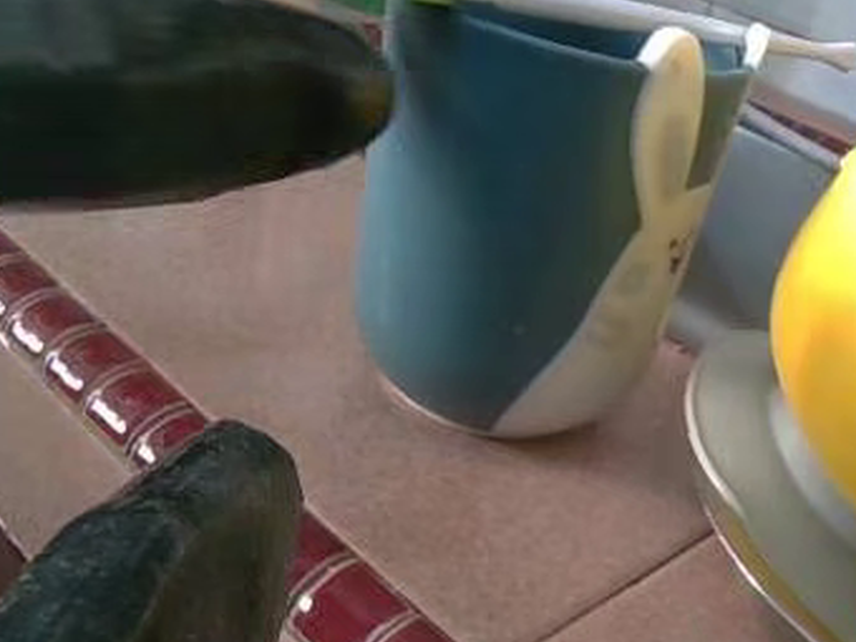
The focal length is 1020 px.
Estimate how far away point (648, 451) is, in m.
0.26
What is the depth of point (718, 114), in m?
0.20
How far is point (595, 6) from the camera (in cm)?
19.9
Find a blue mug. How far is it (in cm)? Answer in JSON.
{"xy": [542, 169], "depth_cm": 19.8}
